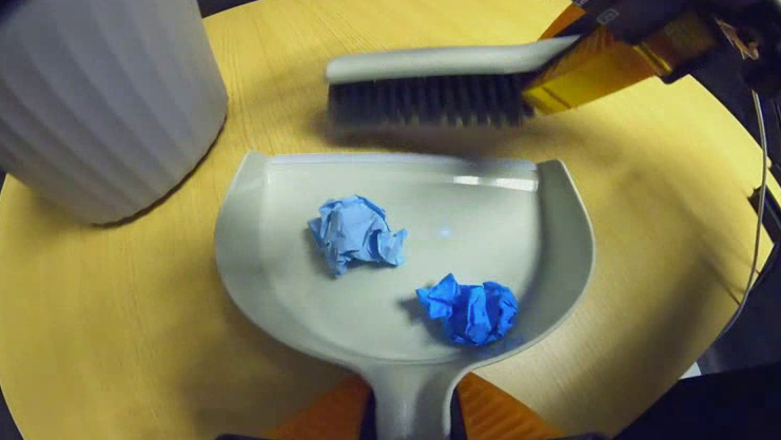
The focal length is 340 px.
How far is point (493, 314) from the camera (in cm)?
14.3
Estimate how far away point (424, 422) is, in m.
0.102
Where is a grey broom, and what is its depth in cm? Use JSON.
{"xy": [427, 87], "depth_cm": 15.4}
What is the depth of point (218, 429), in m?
0.136
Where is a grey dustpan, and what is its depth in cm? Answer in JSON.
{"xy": [495, 216], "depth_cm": 17.4}
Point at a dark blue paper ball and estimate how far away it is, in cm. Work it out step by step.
Pixel: (469, 309)
Edge pixels: (421, 302), (512, 319)
Span in pixels = √((512 − 421)² + (319 − 302)²) = 93 px
Actual span ≈ 4.2 cm
Depth = focal length × actual span ÷ span in pixels = 340 × 4.2 ÷ 93 = 15.4 cm
